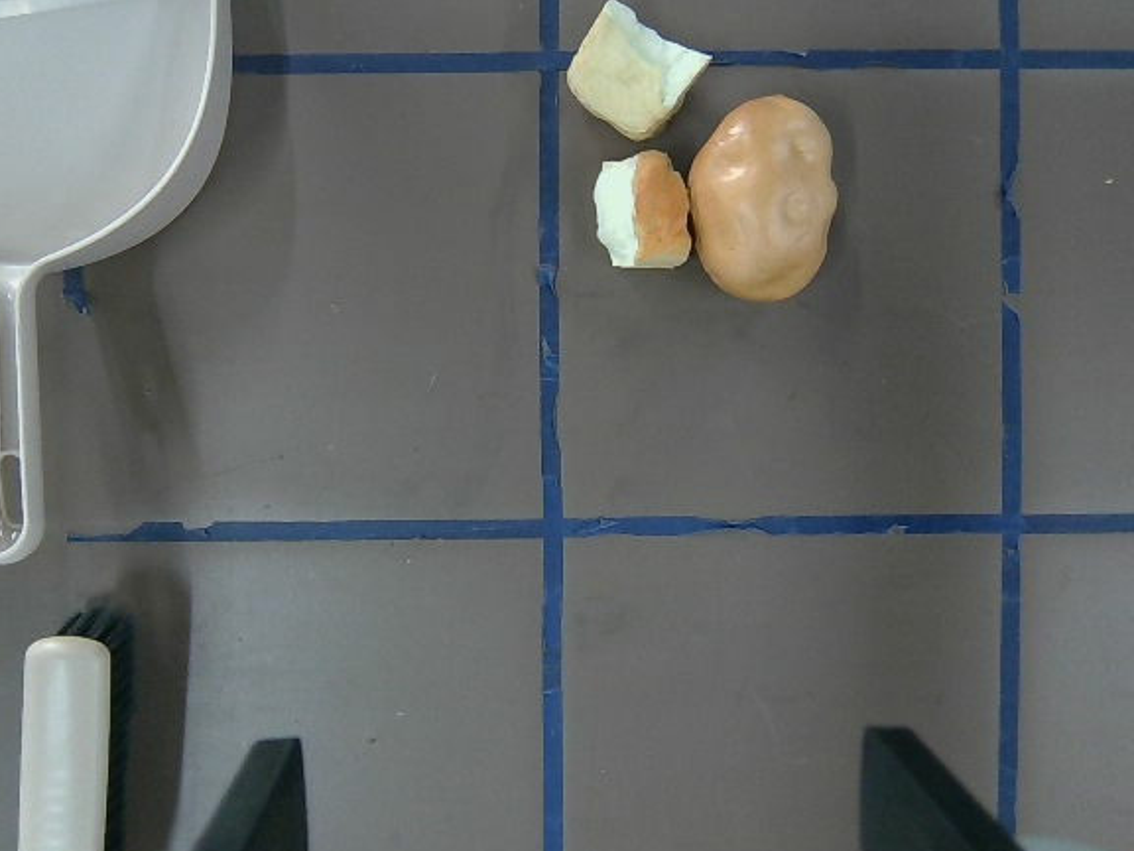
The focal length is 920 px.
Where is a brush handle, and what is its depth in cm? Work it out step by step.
Location: (63, 668)
Edge pixels: (20, 765), (106, 768)
Size in pixels = sqrt((106 - 20)**2 + (768 - 765)**2) = 86 px
Physical size ~ 3.9 cm
Depth = focal length * physical size / size in pixels = 920 * 3.9 / 86 = 41.7 cm
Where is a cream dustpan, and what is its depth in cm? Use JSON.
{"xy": [52, 93], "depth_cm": 46.5}
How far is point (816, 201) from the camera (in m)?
0.418
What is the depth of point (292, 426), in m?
0.471
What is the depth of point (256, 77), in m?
0.467
